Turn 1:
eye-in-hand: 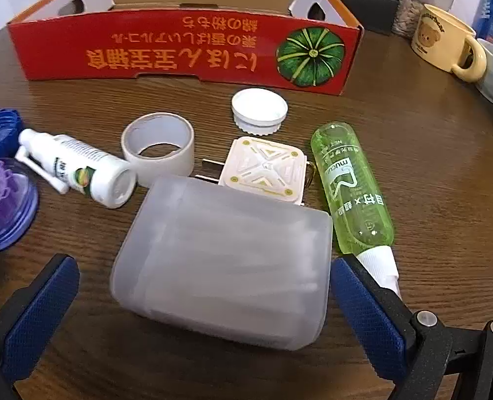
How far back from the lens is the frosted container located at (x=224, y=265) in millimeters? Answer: Roughly 112 mm from the viewpoint.
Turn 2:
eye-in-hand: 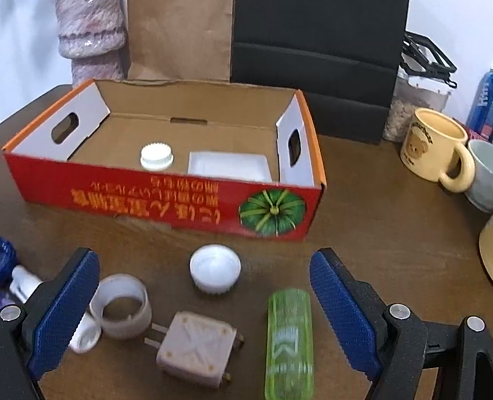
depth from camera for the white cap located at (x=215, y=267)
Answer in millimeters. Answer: The depth is 239 mm.
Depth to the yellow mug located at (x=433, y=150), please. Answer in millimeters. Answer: The camera is 361 mm from the yellow mug located at (x=433, y=150).
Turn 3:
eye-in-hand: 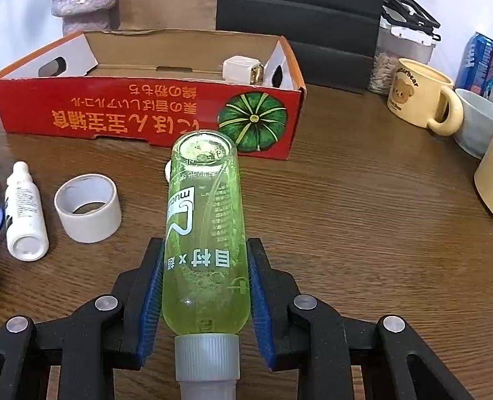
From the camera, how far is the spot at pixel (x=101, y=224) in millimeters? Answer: Close to 175 mm.
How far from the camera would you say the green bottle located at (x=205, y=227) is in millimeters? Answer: Looks like 105 mm.
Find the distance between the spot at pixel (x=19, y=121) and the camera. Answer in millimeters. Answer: Roughly 250 mm from the viewpoint.
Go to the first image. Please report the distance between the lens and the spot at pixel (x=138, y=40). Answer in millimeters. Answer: It's about 210 mm away.
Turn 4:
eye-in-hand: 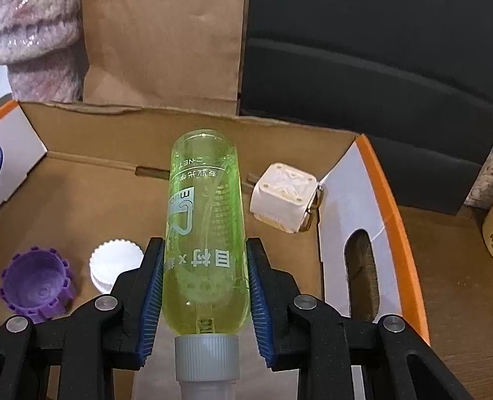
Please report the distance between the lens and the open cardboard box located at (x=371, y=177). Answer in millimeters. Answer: Somewhere near 192 mm.
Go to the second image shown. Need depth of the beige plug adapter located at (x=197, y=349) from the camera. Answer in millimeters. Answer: Close to 171 mm.
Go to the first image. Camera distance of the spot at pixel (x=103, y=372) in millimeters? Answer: 112 mm from the camera.
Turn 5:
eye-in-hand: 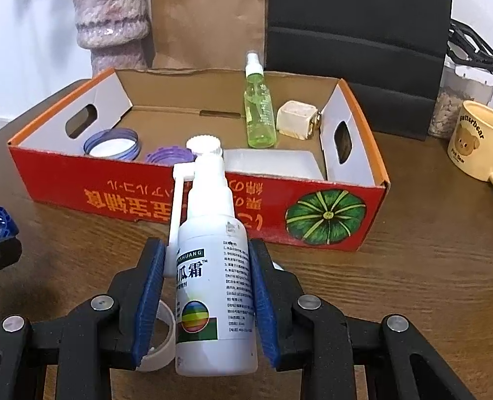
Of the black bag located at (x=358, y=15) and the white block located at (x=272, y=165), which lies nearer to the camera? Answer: The nearer one is the white block.
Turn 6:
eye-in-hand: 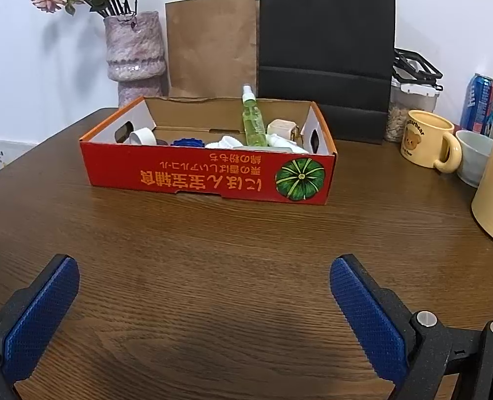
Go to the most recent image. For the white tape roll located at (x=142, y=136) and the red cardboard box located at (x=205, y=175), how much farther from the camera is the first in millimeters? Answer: 72 mm, approximately.
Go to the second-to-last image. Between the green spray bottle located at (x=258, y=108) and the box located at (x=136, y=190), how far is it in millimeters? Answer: Close to 173 mm.
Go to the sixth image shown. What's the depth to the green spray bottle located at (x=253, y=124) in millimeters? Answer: The green spray bottle located at (x=253, y=124) sits about 472 mm away.
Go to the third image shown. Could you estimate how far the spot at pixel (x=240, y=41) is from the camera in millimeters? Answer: The camera is 395 mm from the spot at pixel (x=240, y=41).
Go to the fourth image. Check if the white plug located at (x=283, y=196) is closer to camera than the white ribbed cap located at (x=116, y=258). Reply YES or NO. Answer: NO
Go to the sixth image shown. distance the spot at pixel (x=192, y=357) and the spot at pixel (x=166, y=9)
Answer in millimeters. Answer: Just about 639 mm.
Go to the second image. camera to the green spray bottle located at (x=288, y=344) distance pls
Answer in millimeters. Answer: It's about 180 mm away.
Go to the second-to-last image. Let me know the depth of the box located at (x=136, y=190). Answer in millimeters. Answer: Approximately 219 mm.
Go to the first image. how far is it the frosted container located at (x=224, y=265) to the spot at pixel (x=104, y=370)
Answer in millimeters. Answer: 78 mm
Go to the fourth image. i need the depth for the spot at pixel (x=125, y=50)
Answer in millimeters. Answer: Approximately 274 mm.
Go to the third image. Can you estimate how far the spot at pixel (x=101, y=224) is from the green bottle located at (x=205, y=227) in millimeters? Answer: Straight line: 104 mm.
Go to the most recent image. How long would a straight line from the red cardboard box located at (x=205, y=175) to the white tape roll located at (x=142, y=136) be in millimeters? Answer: Close to 145 mm.
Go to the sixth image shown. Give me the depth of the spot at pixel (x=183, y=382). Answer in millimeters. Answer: The spot at pixel (x=183, y=382) sits about 182 mm away.
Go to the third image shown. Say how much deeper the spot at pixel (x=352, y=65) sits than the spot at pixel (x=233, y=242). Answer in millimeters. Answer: The gap is 307 mm.
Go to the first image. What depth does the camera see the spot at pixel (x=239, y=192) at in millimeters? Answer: Estimated at 133 mm.
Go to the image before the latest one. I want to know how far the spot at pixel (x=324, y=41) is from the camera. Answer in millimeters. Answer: 343 mm from the camera.
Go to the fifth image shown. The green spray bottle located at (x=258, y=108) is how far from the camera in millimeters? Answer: It's roughly 326 mm from the lens.
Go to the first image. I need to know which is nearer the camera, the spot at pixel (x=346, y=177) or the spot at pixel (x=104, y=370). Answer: Looks like the spot at pixel (x=104, y=370).
